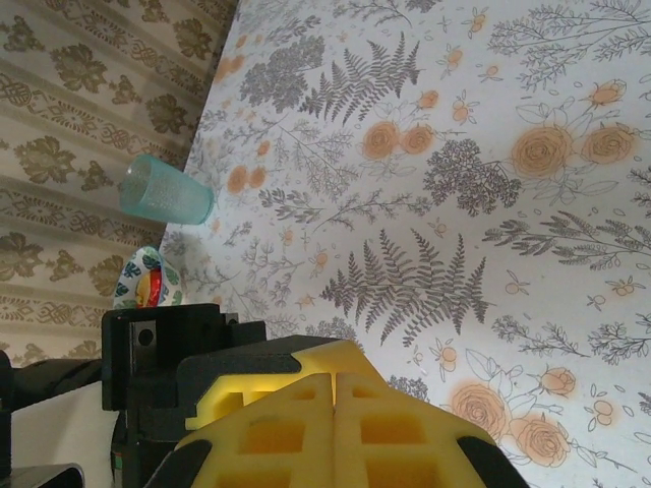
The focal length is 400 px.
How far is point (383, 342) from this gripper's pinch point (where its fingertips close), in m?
0.25

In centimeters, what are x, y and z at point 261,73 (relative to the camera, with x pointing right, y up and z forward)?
(-9.2, 23.5, 54.8)

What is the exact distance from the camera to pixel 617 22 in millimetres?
280

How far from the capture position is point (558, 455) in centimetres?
24.0

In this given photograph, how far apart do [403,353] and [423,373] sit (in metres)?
0.02

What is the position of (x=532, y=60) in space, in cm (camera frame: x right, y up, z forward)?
(16.2, 14.6, 31.3)

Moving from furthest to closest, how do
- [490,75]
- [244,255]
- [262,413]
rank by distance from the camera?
[244,255]
[490,75]
[262,413]

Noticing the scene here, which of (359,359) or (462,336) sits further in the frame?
(462,336)

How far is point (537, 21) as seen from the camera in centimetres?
31.7

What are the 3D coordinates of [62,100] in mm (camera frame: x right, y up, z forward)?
(-376, 203, 555)

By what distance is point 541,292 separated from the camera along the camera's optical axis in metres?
0.27

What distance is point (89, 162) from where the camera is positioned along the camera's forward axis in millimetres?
590

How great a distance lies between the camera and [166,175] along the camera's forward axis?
1.568 feet

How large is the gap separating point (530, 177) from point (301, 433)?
0.28 metres

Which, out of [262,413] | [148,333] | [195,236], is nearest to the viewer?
[262,413]

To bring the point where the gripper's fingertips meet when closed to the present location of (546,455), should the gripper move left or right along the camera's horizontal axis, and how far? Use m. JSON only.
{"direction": "right", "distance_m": 0.135}

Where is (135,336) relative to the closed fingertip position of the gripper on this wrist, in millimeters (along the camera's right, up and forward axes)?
(-71, 2, 50)

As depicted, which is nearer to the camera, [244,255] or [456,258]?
[456,258]

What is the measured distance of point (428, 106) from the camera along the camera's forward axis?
1.192 ft

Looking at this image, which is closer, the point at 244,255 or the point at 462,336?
the point at 462,336

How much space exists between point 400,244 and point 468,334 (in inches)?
3.75

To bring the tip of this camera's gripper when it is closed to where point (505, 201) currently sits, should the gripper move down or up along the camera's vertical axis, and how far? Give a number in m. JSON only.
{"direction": "up", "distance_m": 0.067}

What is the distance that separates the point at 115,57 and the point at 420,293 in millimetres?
581

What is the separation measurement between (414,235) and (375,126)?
4.98 inches

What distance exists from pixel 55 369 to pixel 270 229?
0.28 m

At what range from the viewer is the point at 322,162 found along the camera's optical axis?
1.411 feet

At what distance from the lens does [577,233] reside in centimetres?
26.4
